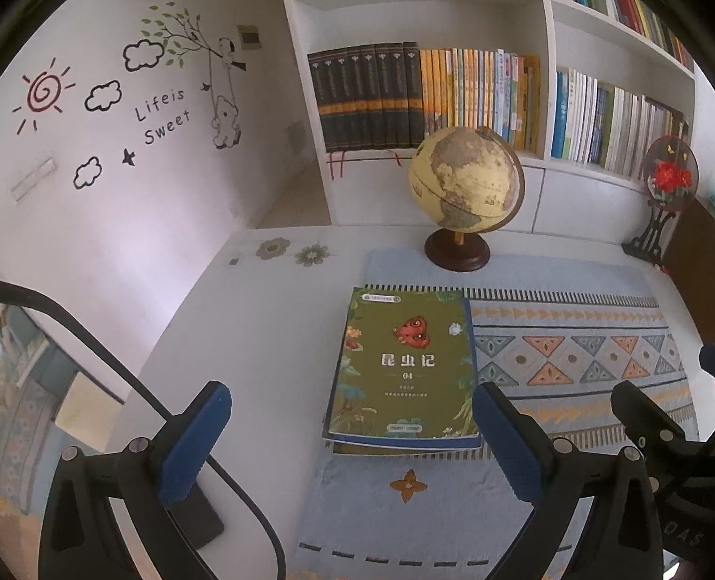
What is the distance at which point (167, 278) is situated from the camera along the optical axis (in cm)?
137.2

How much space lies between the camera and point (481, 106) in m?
0.472

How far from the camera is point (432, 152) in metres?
0.403

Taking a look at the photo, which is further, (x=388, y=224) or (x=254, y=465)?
(x=388, y=224)

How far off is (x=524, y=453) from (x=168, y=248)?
1.730 m

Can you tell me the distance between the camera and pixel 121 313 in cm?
105.8

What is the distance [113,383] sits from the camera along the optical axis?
1006 millimetres

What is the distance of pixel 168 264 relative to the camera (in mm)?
1369

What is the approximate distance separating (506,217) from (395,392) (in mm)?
346

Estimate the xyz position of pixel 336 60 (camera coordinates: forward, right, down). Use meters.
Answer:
(0.433, -0.038, -0.453)

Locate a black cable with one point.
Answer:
(118, 363)

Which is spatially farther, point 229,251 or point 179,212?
point 179,212

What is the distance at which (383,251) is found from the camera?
0.605 m

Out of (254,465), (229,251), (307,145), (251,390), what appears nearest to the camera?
(254,465)

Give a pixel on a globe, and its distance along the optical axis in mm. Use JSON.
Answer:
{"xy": [466, 185], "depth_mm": 387}

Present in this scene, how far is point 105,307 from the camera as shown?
96.5 centimetres

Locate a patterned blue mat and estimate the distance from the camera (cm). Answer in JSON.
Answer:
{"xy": [588, 358], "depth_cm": 35.3}

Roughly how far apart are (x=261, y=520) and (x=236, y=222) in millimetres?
2068

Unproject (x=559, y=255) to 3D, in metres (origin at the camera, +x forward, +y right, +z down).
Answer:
(0.535, 0.458, -0.082)

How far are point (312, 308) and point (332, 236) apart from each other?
0.225 metres
